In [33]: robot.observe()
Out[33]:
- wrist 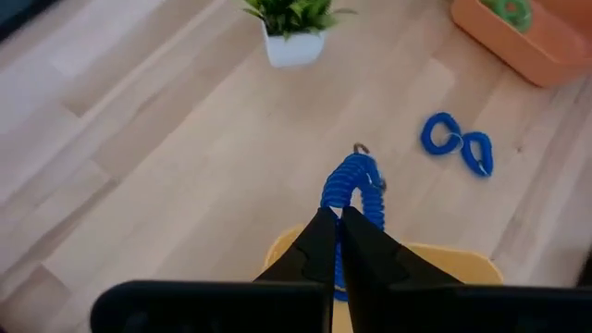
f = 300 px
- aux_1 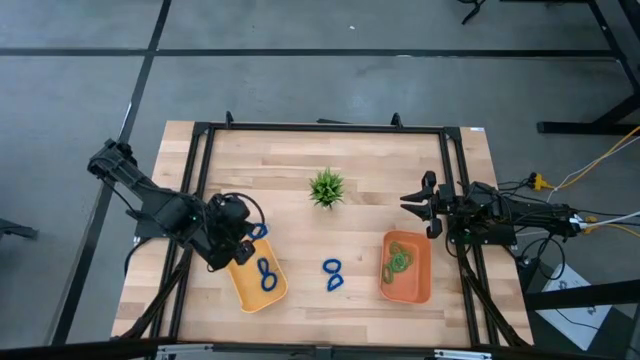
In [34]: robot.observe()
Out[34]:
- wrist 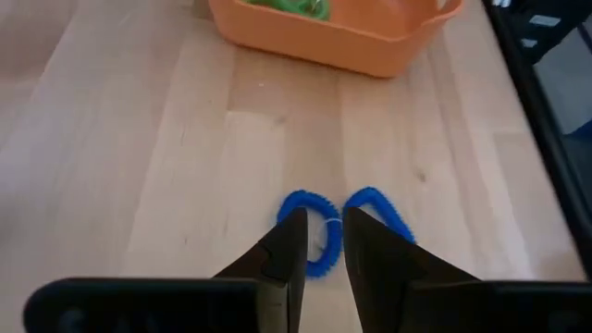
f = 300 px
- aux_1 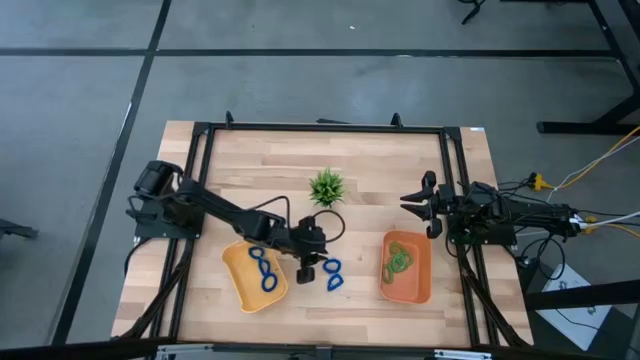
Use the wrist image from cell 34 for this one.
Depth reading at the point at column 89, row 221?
18.9 centimeters.
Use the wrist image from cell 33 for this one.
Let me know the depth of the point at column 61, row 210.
31.7 centimeters.
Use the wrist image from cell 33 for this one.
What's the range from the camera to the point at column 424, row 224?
34.0 centimeters.
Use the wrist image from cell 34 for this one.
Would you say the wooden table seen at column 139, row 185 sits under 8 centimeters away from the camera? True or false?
False.
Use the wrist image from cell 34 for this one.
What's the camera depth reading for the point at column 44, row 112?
21.8 centimeters.
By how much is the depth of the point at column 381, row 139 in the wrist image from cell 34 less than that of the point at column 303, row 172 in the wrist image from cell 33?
9.8 centimeters.
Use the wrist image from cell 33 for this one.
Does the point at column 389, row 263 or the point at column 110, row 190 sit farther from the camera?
The point at column 110, row 190.
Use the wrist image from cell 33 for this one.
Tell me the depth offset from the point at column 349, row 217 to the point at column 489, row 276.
16.3 centimeters.
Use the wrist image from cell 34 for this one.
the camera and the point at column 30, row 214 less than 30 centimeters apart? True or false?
True.
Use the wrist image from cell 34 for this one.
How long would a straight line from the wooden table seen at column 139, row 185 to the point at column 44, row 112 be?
9.5 centimeters.
